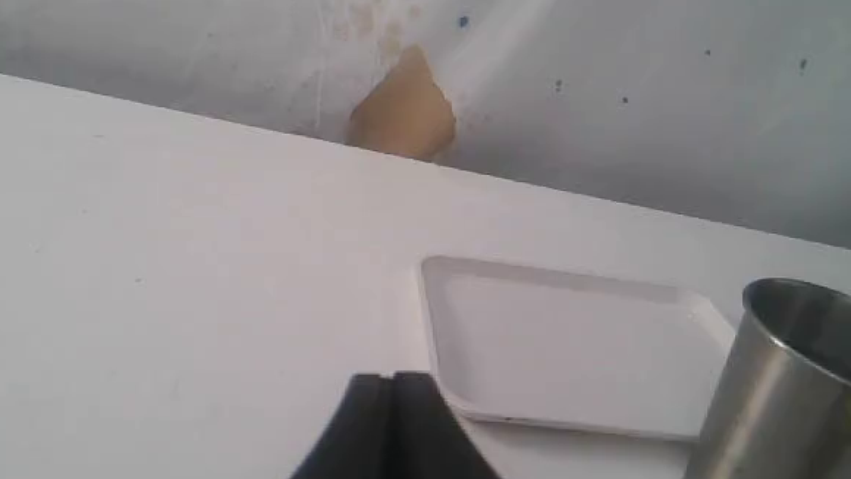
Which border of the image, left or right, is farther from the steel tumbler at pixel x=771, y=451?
left

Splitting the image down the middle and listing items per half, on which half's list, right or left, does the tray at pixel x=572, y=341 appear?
right

